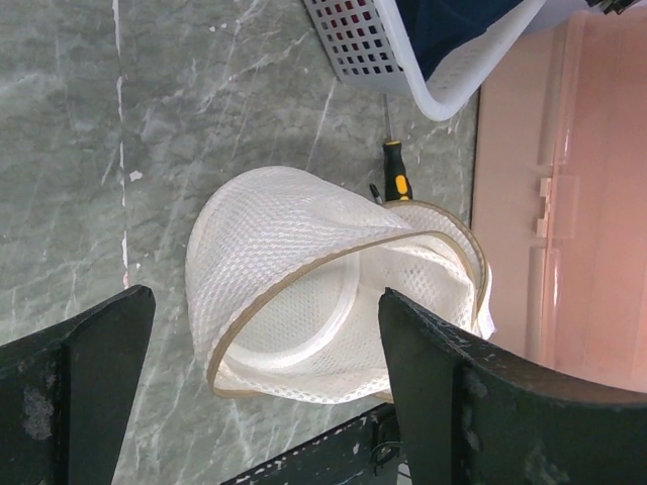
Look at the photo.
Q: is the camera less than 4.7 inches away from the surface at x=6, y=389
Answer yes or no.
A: yes
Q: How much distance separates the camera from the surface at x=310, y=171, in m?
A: It's 0.393 meters away.
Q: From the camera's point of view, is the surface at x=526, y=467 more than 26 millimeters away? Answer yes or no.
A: yes
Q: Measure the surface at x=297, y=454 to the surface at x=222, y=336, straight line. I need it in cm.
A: Roughly 26.9 centimeters in a straight line.
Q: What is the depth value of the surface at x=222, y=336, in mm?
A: I'd say 204 millimeters.
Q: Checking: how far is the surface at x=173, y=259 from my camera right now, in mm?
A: 306 millimeters, roughly.
